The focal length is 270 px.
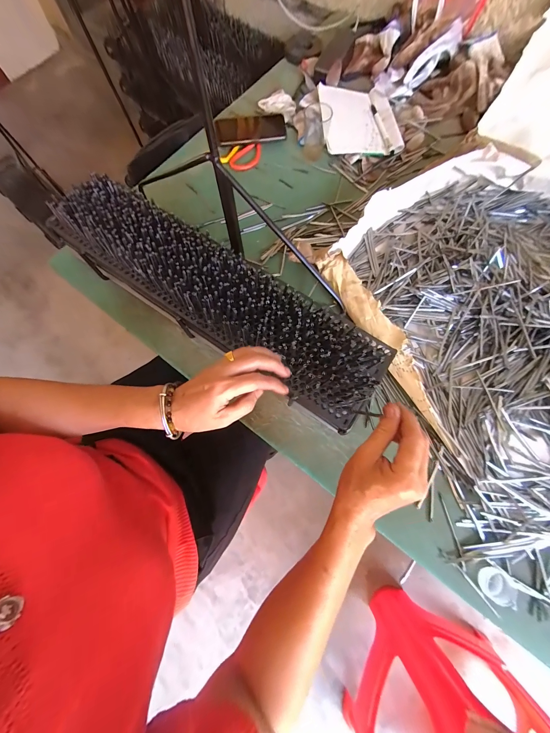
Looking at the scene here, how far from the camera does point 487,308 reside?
1.552ft

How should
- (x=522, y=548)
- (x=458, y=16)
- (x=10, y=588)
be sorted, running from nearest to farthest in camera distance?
(x=10, y=588)
(x=522, y=548)
(x=458, y=16)

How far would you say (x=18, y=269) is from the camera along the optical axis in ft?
4.085

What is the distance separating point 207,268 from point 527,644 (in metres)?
0.693

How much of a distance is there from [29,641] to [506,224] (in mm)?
861

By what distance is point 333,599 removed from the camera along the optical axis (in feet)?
0.878

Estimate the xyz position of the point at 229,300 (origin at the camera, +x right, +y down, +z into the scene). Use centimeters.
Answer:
(-6.4, -9.2, 37.5)

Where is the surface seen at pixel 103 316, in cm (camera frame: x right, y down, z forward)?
(-74.5, -21.7, 116.2)

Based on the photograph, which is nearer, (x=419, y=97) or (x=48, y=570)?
(x=48, y=570)

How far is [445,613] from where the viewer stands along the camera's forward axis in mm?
866

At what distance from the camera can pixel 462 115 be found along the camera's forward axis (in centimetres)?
64.5

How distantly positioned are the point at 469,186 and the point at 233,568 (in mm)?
1288

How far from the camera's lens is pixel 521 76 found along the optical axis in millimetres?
612

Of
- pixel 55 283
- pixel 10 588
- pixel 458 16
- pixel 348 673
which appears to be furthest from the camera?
pixel 55 283

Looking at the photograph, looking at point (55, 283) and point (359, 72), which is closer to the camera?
point (359, 72)

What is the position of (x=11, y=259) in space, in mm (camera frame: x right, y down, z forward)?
(-1241, -503, 1257)

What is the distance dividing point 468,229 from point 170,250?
557 millimetres

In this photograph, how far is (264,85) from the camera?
69.5 centimetres

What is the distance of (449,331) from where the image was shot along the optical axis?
1.577 feet

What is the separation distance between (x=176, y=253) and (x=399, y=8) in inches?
36.57

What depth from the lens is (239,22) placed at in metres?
0.929

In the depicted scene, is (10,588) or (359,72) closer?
(10,588)

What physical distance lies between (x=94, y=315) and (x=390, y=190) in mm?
1201
